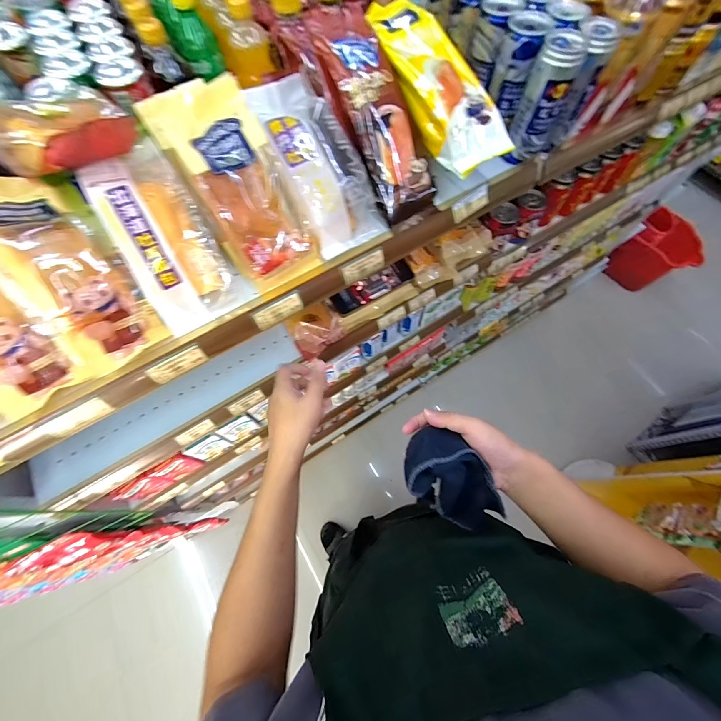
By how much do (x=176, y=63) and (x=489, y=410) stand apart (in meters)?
2.30

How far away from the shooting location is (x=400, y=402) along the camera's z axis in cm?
143.5

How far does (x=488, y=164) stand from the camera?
1.537ft

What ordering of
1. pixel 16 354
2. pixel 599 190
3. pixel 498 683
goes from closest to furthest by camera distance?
pixel 498 683
pixel 16 354
pixel 599 190

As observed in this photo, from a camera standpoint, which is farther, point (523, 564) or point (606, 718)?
point (523, 564)

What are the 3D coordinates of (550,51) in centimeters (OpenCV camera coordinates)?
(21.5, -35.0, 36.5)

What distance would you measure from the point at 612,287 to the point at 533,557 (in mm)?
2268

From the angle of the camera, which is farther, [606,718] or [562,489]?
[562,489]

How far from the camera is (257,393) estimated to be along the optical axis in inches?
22.05

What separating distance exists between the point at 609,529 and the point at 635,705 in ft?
0.78

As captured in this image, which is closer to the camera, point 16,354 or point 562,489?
point 16,354

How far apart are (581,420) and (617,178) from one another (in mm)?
1491

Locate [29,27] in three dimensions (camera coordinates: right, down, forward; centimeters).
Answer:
(-45.5, -45.7, 44.3)

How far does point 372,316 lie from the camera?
0.58m

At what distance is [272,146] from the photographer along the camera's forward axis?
342mm

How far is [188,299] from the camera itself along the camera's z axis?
1.155 ft

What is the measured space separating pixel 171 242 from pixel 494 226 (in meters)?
0.57

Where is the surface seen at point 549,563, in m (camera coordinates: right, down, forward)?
(0.189, 0.203, 0.322)

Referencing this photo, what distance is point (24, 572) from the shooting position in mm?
557

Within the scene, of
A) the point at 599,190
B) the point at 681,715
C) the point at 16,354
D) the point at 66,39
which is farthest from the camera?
the point at 599,190

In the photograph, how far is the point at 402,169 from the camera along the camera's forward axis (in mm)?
404

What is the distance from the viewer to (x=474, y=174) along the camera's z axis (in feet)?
1.54

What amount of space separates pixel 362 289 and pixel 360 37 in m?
0.32
